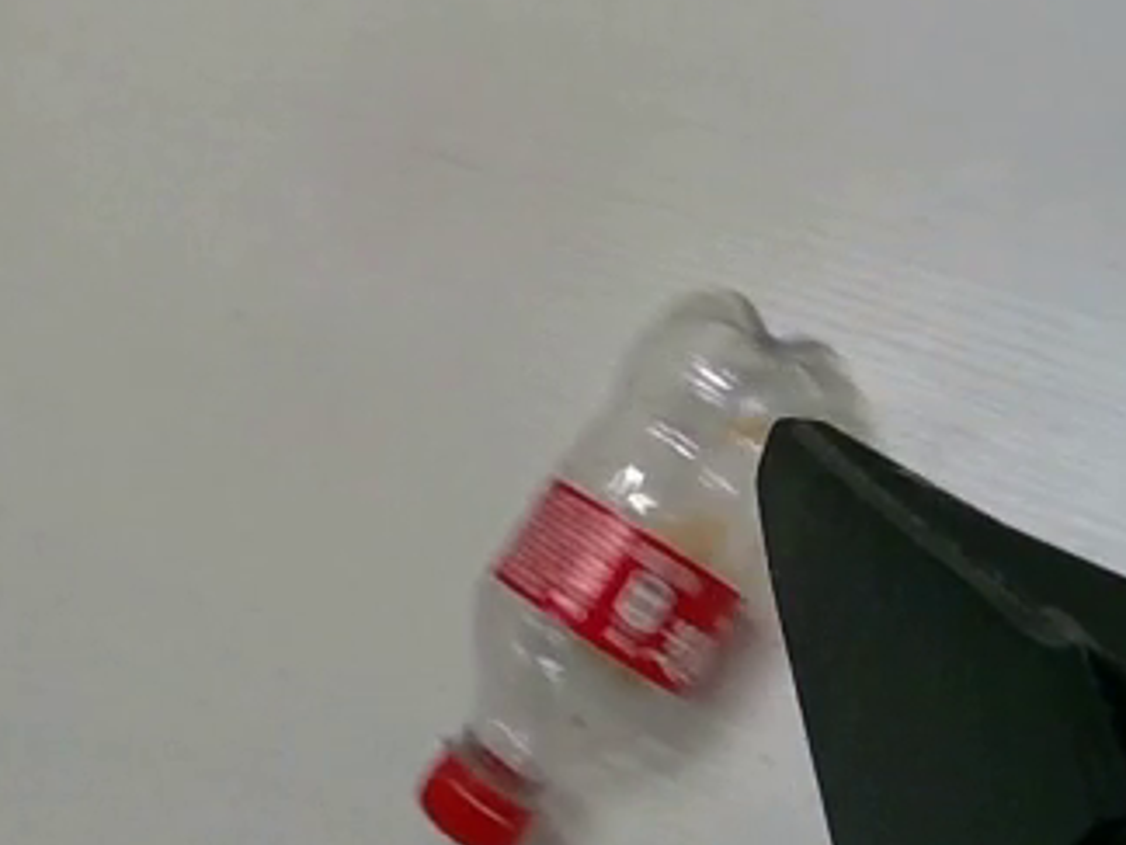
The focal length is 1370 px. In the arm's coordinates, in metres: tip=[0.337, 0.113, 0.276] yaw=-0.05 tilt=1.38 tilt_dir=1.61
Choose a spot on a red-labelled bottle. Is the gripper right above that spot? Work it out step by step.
Red-labelled bottle: pixel (609, 606)
Where the gripper would land: (807, 773)
Gap right in the image ≈ -0.033 m
Gap up in the image ≈ 0.034 m
Image right, in the arm's axes = (cos(yaw), sin(yaw)) = (cos(-0.05), sin(-0.05)) = (0.999, -0.050)
Image up, in the arm's axes = (-sin(yaw), cos(yaw)) = (0.050, 0.999)
Move = gap right × image right + gap up × image up = -0.033 × (0.999, -0.050) + 0.034 × (0.050, 0.999) = (-0.031, 0.036) m
Target = tip + move = (0.337, 0.113) + (-0.031, 0.036) = (0.306, 0.149) m
Distance to move = √((-0.031)² + 0.036²) = 0.048 m
Lined up (within 0.02 m)? 0.048 ≥ 0.02, so no
